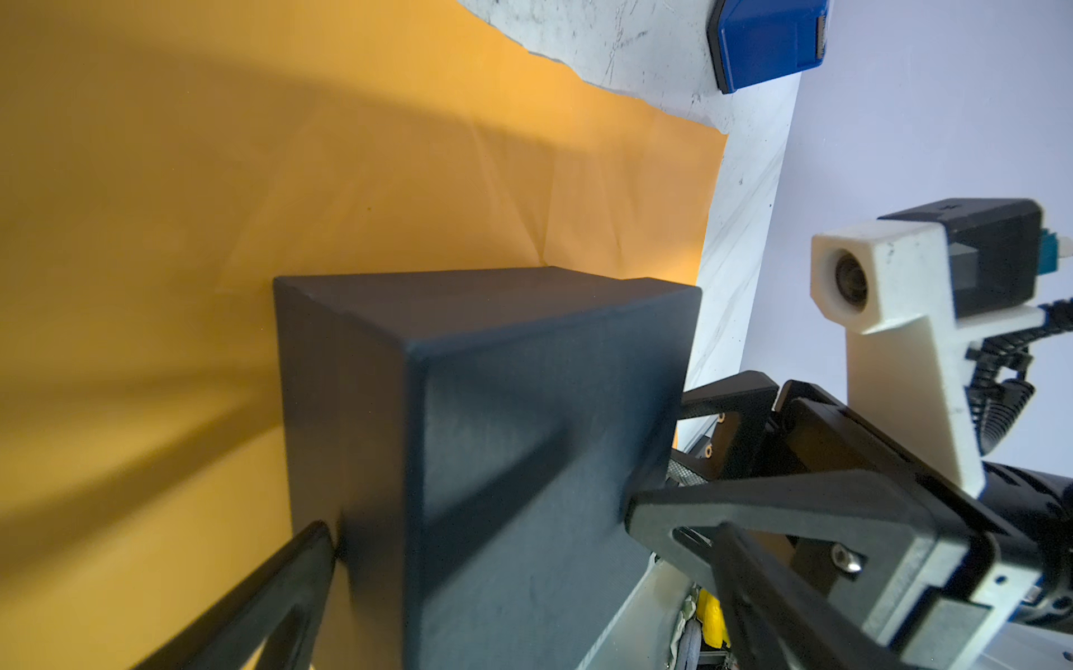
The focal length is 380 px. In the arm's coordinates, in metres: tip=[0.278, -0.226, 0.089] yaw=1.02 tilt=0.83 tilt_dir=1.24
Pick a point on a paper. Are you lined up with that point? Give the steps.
Paper: at (348, 173)
Spot straight below the gripper: (517, 543)
Error right in the picture ≈ 0.000 m
Error up in the picture ≈ 0.084 m
Picture right, in the arm's axes = (cos(yaw), sin(yaw)) = (cos(1.02), sin(1.02)) = (0.523, 0.852)
Picture up, in the arm's axes = (-sin(yaw), cos(yaw)) = (-0.852, 0.523)
Move = error right · picture right + error up · picture up = 0.000 · (0.523, 0.852) + 0.084 · (-0.852, 0.523) = (-0.072, 0.044) m
New position = tip + move = (0.278, -0.226) + (-0.072, 0.044) = (0.206, -0.182) m
Length of the move = √((-0.072)² + 0.044²) = 0.084 m
Lined up (within 0.02 m)? 0.084 ≥ 0.02, so no
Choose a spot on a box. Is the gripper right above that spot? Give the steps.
Box: at (523, 434)
Spot straight below the gripper: (517, 543)
Error right in the picture ≈ 0.002 m
Error up in the picture ≈ 0.028 m
Picture right, in the arm's axes = (cos(yaw), sin(yaw)) = (cos(1.02), sin(1.02)) = (0.523, 0.852)
Picture up, in the arm's axes = (-sin(yaw), cos(yaw)) = (-0.852, 0.523)
Move = error right · picture right + error up · picture up = 0.002 · (0.523, 0.852) + 0.028 · (-0.852, 0.523) = (-0.023, 0.016) m
New position = tip + move = (0.278, -0.226) + (-0.023, 0.016) = (0.255, -0.210) m
Length of the move = √((-0.023)² + 0.016²) = 0.028 m
Lined up (within 0.02 m)? 0.028 ≥ 0.02, so no
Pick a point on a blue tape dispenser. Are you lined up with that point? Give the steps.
Blue tape dispenser: at (766, 41)
Spot straight below the gripper: (517, 543)
Error right in the picture ≈ 0.279 m
Error up in the picture ≈ 0.177 m
Picture right, in the arm's axes = (cos(yaw), sin(yaw)) = (cos(1.02), sin(1.02)) = (0.523, 0.852)
Picture up, in the arm's axes = (-sin(yaw), cos(yaw)) = (-0.852, 0.523)
Move = error right · picture right + error up · picture up = 0.279 · (0.523, 0.852) + 0.177 · (-0.852, 0.523) = (-0.005, 0.330) m
New position = tip + move = (0.278, -0.226) + (-0.005, 0.330) = (0.273, 0.104) m
Length of the move = √((-0.005)² + 0.330²) = 0.330 m
Lined up (within 0.02 m)? 0.330 ≥ 0.02, so no
